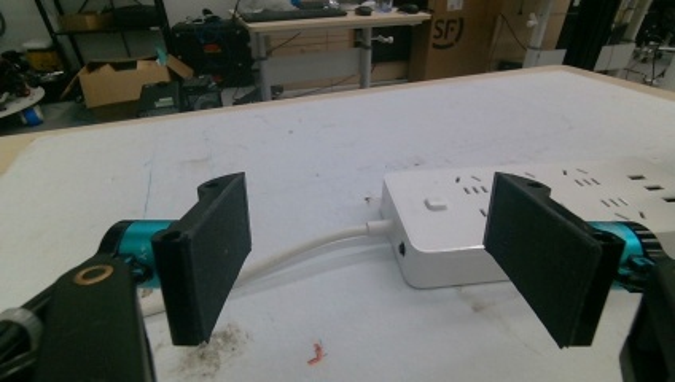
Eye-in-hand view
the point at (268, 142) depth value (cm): 37.4
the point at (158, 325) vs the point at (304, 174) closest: point at (158, 325)
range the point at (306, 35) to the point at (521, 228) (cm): 251.0
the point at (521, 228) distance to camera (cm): 9.1
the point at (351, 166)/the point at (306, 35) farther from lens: point at (306, 35)
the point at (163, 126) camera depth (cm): 41.3
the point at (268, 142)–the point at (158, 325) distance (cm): 22.7
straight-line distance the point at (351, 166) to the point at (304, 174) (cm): 4.5
